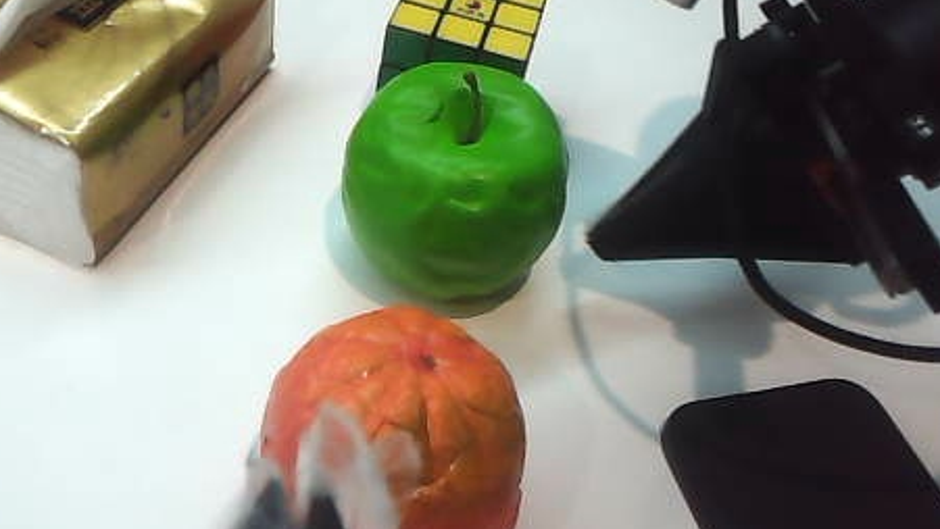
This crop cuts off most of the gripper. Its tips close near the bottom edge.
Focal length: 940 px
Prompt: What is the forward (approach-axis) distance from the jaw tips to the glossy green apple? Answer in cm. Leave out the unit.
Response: 18.9

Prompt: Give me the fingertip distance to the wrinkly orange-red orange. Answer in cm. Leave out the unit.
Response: 13.4

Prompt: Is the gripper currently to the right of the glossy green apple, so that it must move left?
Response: no

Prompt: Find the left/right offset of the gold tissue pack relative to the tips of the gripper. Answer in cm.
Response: left 9.8

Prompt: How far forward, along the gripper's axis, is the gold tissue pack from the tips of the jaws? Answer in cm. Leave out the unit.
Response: 21.7

